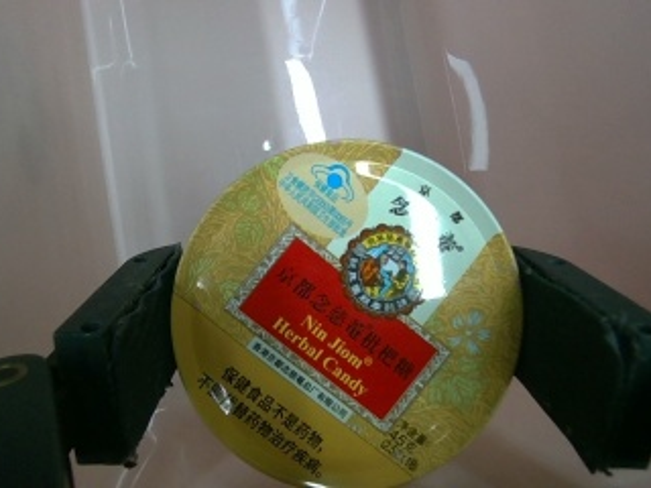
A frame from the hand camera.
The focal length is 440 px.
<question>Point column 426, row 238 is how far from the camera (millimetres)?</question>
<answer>Approx. 82mm.</answer>
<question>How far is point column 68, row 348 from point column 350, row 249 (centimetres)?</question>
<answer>Approx. 4.7cm.</answer>
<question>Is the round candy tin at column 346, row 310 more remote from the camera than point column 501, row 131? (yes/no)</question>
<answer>No.</answer>
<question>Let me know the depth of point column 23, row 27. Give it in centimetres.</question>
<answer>Approx. 17.6cm.</answer>
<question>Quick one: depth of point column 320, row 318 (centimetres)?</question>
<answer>Approx. 8.0cm.</answer>
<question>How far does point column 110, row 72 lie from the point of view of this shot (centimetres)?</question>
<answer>Approx. 18.2cm.</answer>
